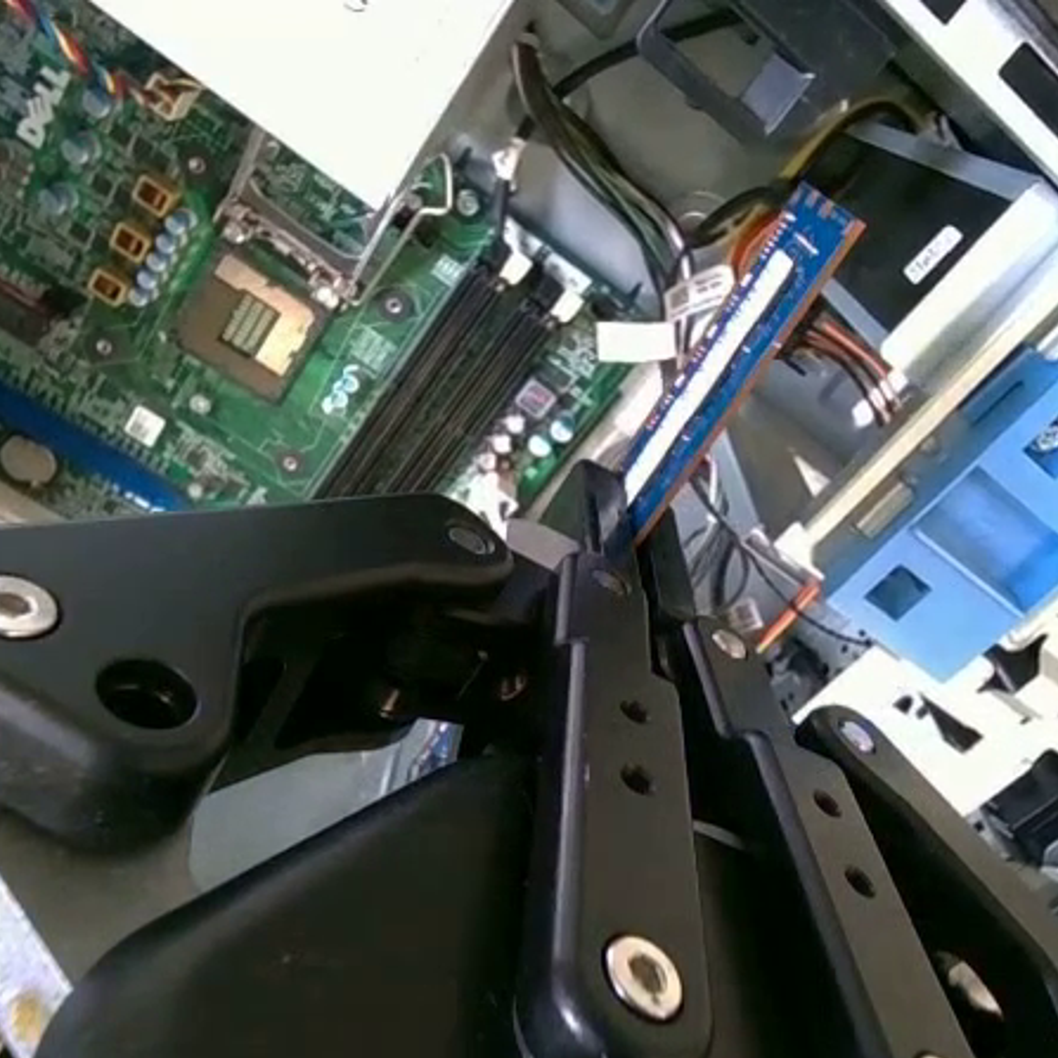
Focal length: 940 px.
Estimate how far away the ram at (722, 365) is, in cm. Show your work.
Actual size ≈ 5.2 cm
Endpoints: (628, 505), (833, 203)
Size in pixels = √((833 - 628)² + (505 - 203)²) = 365 px
Depth = focal length · actual size / size in pixels = 940 · 5.2 / 365 = 13.4 cm
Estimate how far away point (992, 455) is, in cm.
18.6
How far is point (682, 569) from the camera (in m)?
0.142
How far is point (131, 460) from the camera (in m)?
0.353
